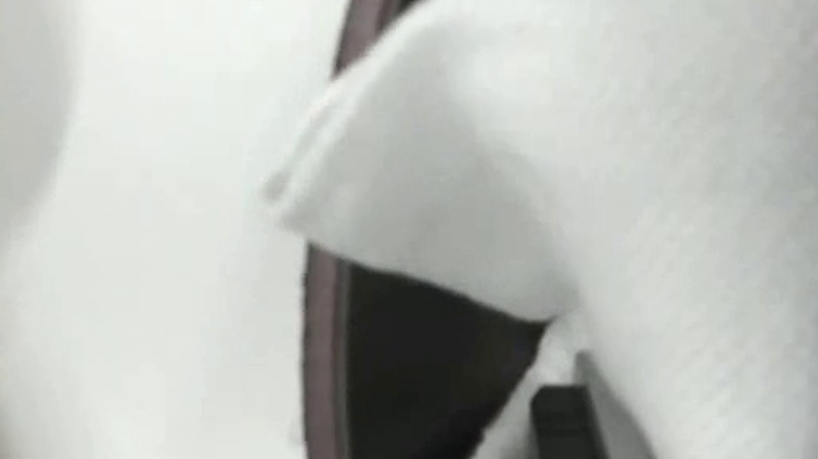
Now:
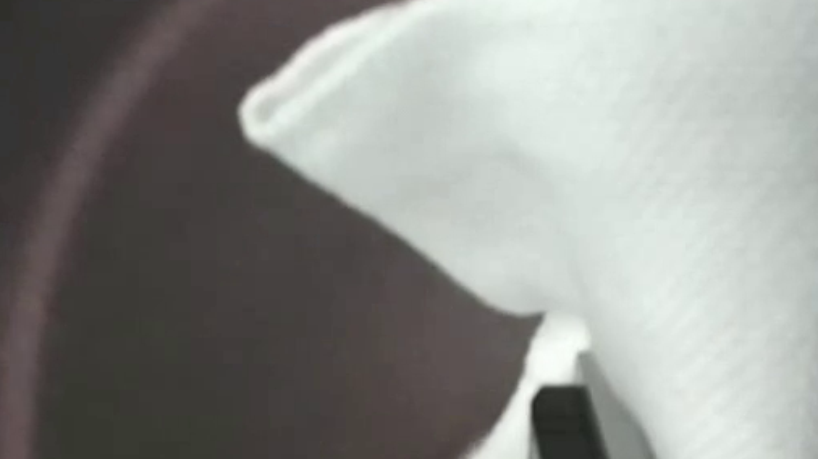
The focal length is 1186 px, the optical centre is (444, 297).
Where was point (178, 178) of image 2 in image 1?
out of view
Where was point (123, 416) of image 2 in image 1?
out of view
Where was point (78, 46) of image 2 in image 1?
out of view
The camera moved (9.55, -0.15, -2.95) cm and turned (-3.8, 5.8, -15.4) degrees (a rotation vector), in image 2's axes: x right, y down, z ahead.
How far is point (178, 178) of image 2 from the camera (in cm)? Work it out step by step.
Same point in image 1: out of view, so can't triangulate
Depth by eye ≈ 19.6 cm
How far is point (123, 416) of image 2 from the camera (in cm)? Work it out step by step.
Same point in image 1: out of view, so can't triangulate
Depth by eye ≈ 20.7 cm
